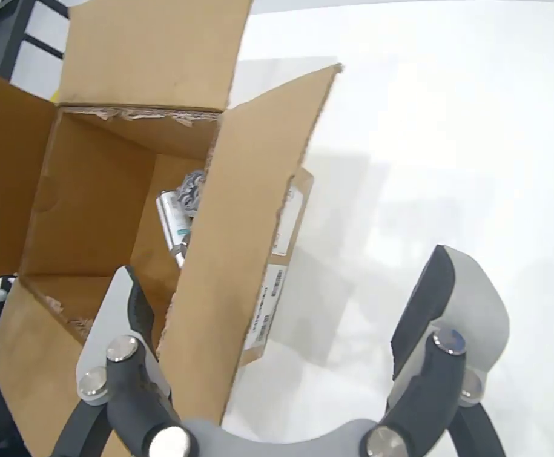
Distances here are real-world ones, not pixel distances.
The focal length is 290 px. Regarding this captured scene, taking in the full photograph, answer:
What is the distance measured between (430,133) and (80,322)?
0.414 meters

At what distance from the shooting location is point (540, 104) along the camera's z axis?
0.781ft

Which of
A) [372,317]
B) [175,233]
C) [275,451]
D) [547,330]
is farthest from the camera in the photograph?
[175,233]

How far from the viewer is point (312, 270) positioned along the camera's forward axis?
0.338 metres

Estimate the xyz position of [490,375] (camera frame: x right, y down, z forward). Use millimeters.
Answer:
(184, 129, 235)

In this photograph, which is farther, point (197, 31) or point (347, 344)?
point (347, 344)

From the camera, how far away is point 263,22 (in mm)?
426

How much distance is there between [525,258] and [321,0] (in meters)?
1.280

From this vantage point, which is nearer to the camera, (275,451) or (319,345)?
(275,451)

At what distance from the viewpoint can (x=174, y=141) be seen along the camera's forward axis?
37.2 centimetres

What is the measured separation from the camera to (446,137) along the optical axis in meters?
0.278

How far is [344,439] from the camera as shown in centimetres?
5.9

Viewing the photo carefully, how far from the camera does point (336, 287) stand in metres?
0.319

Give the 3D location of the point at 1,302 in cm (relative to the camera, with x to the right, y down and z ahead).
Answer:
(-103.3, 27.9, 108.5)

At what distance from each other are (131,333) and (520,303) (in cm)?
29.0

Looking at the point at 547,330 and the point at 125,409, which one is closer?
the point at 125,409

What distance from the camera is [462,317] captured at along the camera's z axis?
7.3cm

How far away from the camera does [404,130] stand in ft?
0.987

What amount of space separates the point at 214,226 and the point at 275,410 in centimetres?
26.0

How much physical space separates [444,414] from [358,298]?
25.3 centimetres

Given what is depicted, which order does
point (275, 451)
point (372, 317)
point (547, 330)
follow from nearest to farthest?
point (275, 451) < point (547, 330) < point (372, 317)

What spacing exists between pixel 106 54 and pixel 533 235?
459 mm

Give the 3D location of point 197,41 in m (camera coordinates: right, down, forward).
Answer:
(-0.067, -0.152, 0.240)
